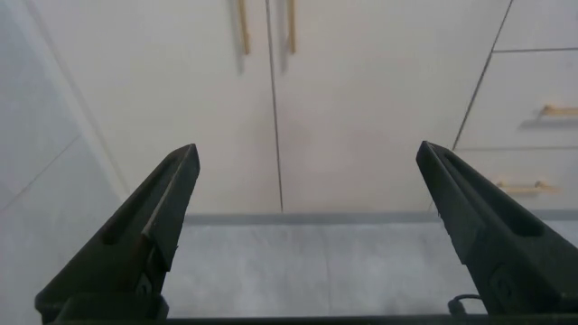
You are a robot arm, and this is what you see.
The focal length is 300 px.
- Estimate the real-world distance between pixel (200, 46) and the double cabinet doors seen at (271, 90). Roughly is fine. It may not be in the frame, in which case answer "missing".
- 16cm
